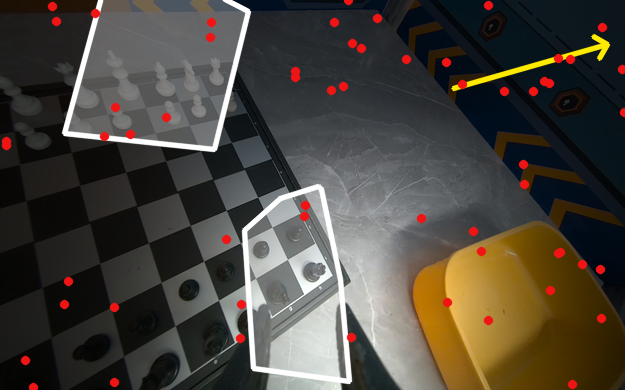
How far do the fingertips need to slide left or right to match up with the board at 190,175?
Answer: 0.119 metres left
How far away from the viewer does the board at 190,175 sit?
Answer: 0.233 metres
